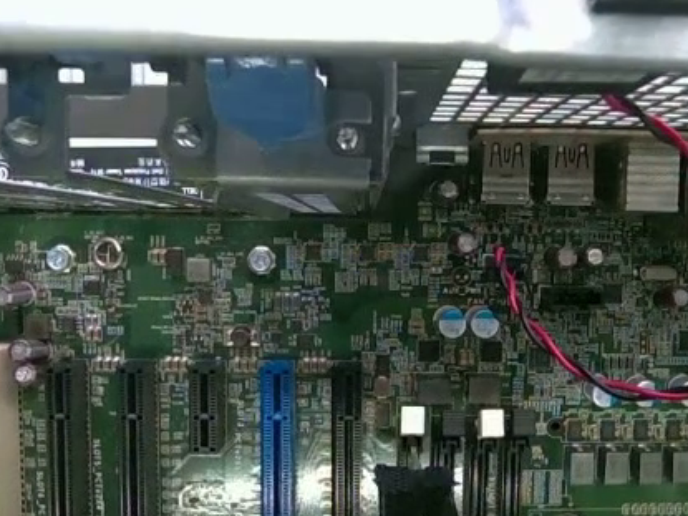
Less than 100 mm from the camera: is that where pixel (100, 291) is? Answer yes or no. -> No
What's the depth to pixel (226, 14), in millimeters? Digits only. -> 45
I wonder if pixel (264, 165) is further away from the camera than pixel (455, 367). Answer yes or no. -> No
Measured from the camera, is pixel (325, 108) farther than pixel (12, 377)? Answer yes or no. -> No
